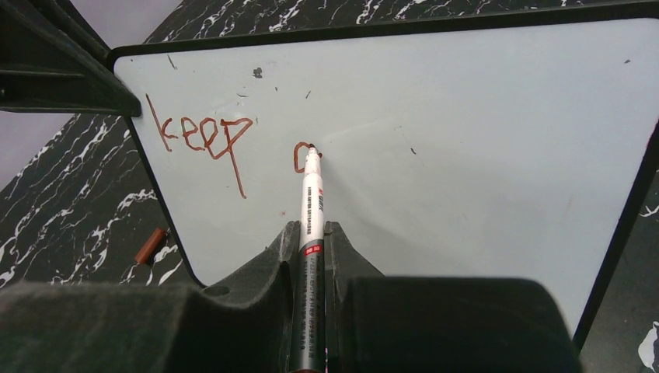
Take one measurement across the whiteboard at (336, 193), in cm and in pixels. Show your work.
Actual size ≈ 28.5 cm
Opposite edges: (166, 205), (635, 173)
Size in pixels = sqrt((635 - 166)^2 + (205 - 173)^2) = 470 px
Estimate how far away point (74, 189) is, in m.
0.47
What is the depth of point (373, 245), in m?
0.21
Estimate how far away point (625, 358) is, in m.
0.22
